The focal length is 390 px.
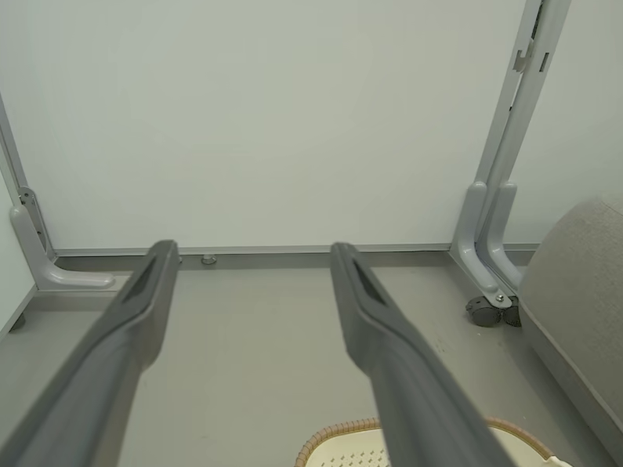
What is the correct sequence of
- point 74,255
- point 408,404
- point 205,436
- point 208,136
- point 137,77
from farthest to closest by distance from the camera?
point 74,255 → point 208,136 → point 137,77 → point 205,436 → point 408,404

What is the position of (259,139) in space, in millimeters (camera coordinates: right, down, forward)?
(-102, -190, 759)

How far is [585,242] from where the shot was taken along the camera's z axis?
63.2 centimetres

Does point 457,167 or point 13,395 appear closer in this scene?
point 13,395

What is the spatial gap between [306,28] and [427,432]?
2.373 ft

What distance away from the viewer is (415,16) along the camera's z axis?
0.698 metres

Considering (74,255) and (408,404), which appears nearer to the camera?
(408,404)

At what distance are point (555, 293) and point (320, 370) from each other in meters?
0.401

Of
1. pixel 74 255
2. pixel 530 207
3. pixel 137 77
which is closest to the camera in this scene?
pixel 137 77

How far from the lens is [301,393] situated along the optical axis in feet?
2.194

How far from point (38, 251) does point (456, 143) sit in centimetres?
87.4

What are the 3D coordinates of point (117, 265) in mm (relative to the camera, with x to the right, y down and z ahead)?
(-469, 77, 870)

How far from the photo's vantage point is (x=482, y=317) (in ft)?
2.792

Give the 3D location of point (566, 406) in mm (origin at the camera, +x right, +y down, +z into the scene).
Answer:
(427, 292, 712)

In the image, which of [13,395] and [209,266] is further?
[209,266]

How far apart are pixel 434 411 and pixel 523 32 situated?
87.2cm

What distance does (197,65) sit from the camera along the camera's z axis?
2.184 feet

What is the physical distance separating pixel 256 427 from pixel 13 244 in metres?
0.544

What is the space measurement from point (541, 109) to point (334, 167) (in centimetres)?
42.0

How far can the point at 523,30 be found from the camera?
0.752m

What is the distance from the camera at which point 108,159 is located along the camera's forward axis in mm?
721

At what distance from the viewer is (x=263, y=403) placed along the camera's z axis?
644mm

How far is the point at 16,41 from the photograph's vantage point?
1.901 feet
